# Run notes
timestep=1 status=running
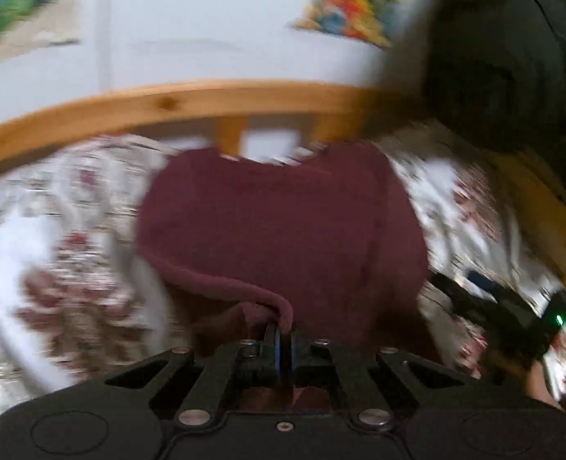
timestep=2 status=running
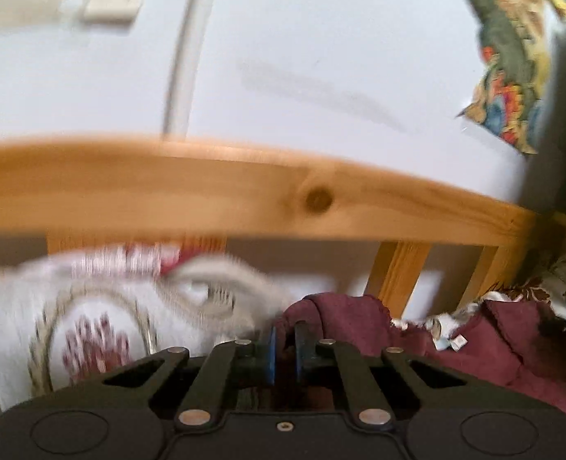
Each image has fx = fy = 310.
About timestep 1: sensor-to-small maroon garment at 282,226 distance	44.1 centimetres
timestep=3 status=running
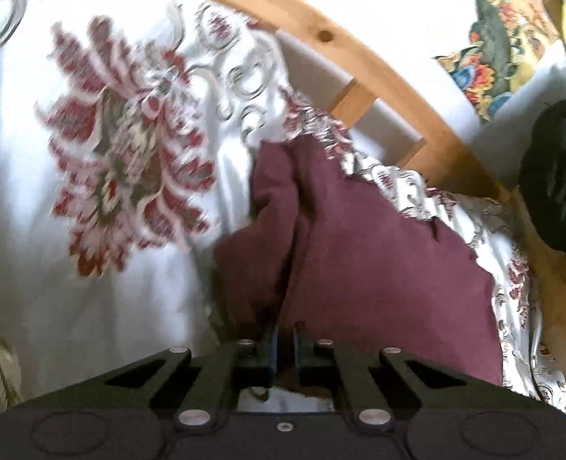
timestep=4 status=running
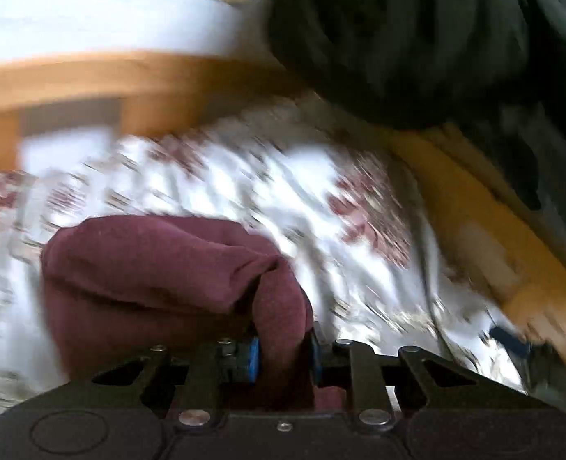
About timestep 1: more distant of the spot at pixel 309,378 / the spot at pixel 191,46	the spot at pixel 191,46
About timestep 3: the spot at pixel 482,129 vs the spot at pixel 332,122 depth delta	14.9 centimetres
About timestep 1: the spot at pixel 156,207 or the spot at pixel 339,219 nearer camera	the spot at pixel 156,207
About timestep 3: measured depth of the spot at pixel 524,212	56.4 centimetres
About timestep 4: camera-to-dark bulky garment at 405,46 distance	20.4 centimetres
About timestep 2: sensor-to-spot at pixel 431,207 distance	24.2 centimetres
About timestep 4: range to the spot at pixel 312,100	40.5 centimetres
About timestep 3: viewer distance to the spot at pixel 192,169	21.5 centimetres
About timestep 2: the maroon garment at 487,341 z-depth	25.1 centimetres
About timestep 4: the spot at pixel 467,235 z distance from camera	42.5 centimetres
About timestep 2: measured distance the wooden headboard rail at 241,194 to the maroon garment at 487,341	28.0 centimetres
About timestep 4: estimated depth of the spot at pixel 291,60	24.9 centimetres
